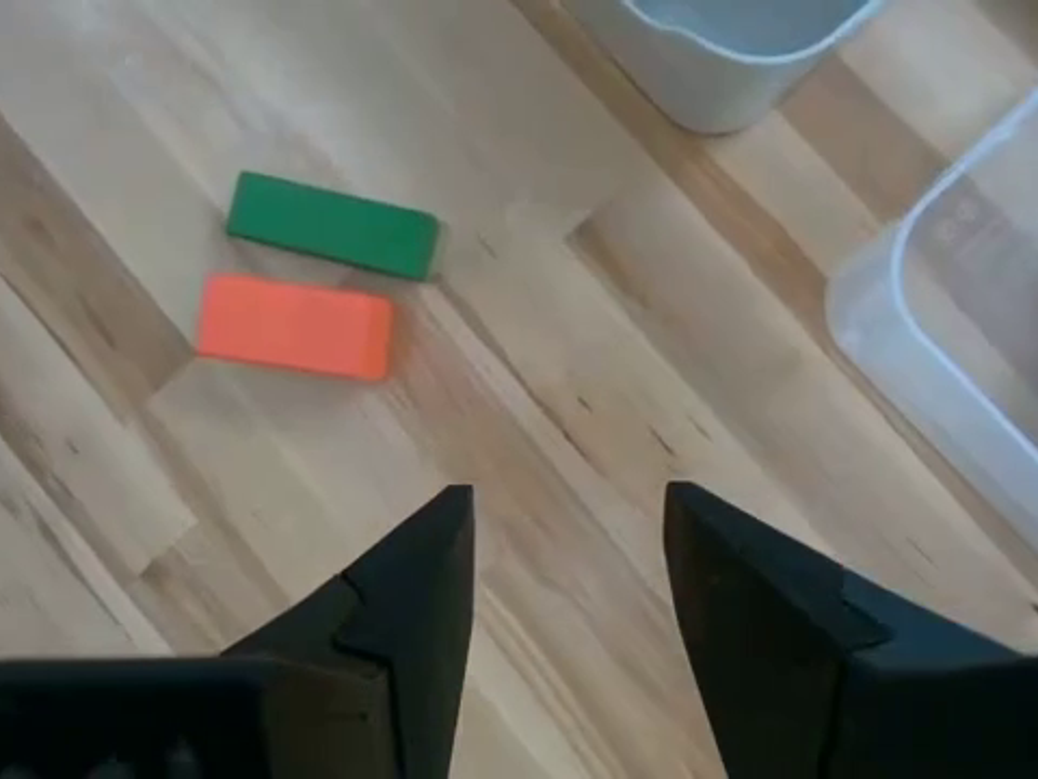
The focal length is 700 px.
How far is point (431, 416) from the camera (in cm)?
26.9
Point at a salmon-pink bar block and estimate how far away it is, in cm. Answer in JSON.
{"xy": [273, 323], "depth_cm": 24.2}
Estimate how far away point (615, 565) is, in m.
0.262
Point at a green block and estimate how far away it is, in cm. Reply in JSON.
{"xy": [379, 236], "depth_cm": 25.3}
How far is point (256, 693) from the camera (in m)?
0.036
